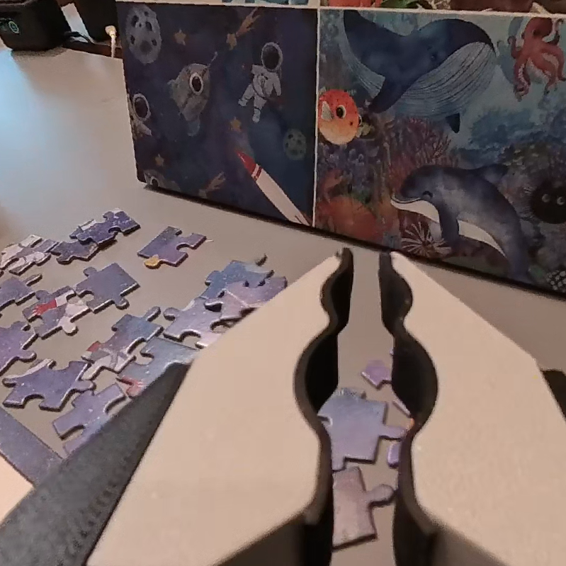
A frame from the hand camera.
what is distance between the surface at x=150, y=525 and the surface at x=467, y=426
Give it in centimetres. about 4.4 centimetres
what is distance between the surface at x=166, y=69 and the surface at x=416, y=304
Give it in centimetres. about 29.7 centimetres
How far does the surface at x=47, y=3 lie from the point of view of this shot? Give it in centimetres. about 69.4 centimetres
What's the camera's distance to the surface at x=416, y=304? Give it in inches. about 4.3 inches
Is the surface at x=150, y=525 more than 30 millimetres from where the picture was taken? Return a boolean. true
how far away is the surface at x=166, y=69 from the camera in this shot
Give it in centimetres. about 35.9 centimetres
